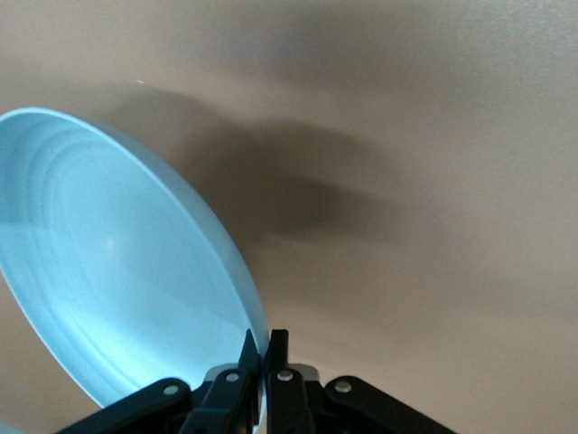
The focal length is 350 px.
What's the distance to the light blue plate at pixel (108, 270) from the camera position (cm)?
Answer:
I'd say 18.4 cm.
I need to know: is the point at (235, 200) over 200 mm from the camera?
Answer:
yes
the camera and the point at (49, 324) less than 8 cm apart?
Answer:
no
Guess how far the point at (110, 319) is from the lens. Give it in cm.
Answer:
19.8 cm.
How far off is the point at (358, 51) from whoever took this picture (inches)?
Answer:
7.0 in from the camera.
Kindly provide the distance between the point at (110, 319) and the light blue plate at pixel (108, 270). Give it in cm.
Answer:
3.4 cm
